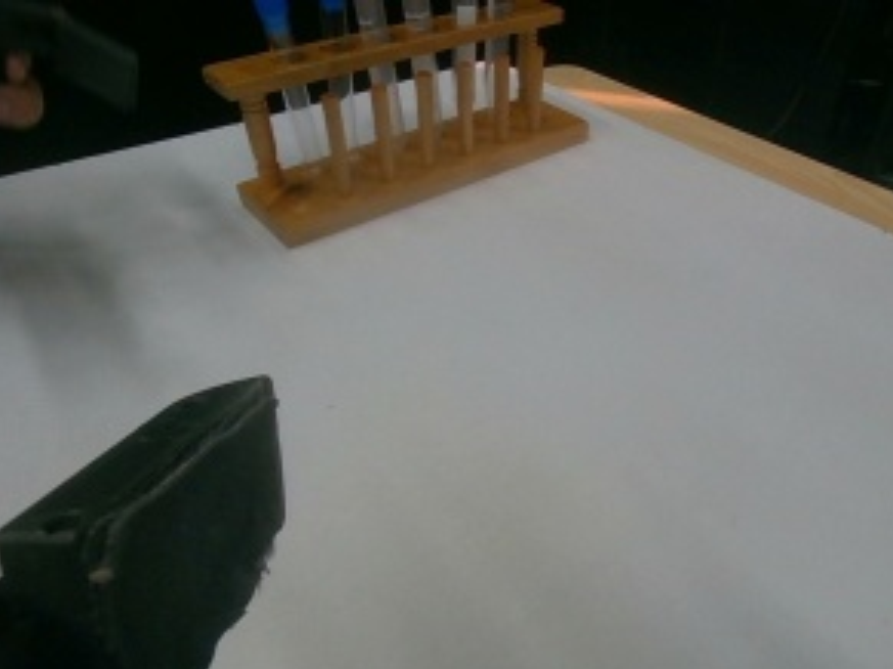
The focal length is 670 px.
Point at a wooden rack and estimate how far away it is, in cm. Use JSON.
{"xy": [314, 197], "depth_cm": 40.1}
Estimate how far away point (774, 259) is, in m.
0.38
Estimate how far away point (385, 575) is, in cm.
23.0
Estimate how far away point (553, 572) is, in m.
0.23
